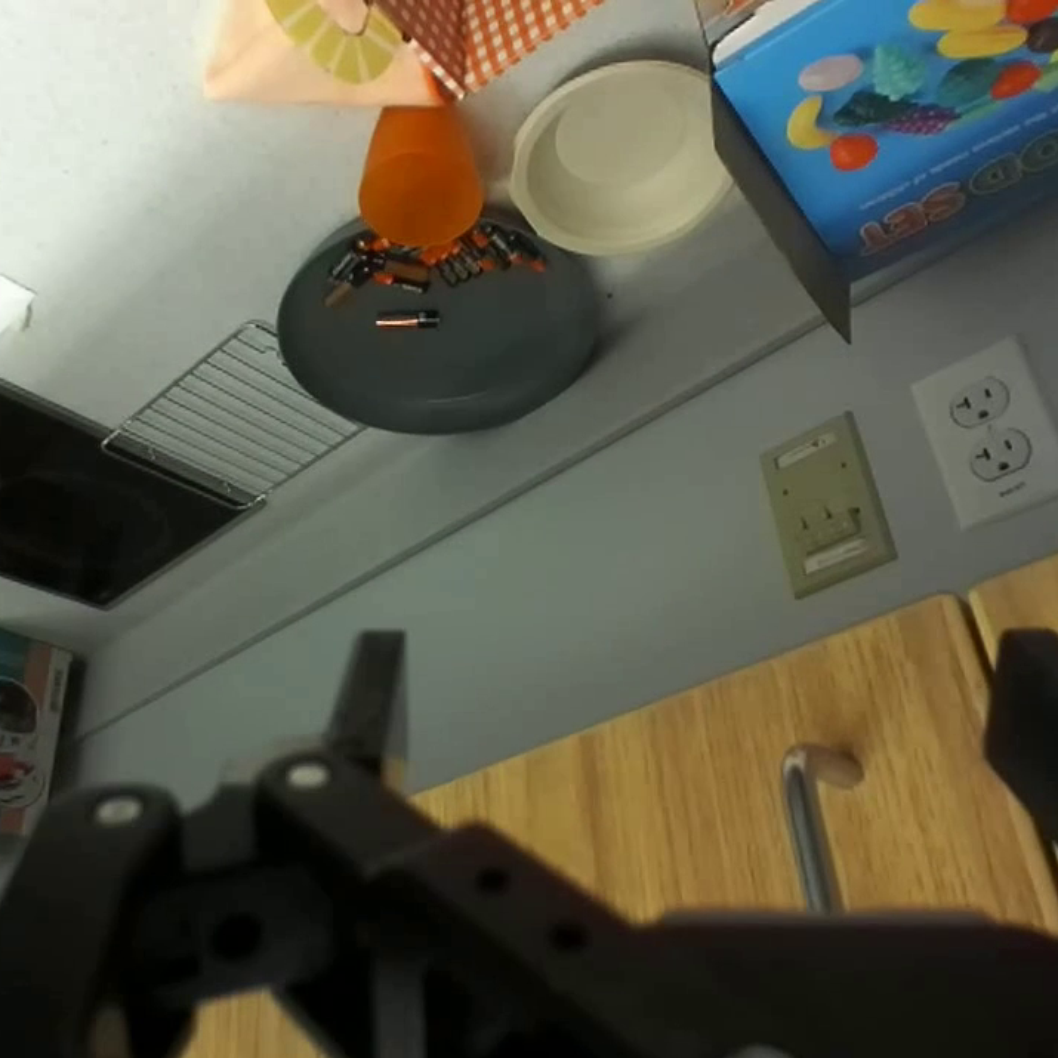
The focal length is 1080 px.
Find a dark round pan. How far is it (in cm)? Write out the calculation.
Pixel: (452, 379)
Endpoints: (279, 317), (594, 348)
Apparent size = sqrt((594 - 279)^2 + (348 - 317)^2) = 317 px
Real size ≈ 25.8 cm
Distance = focal length * real size / apparent size = 1080 * 25.8 / 317 = 87.9 cm
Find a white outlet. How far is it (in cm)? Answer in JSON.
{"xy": [1003, 463], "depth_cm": 64.9}
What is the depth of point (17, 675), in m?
1.26
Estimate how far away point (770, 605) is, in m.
0.73
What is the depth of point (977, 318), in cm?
69.6
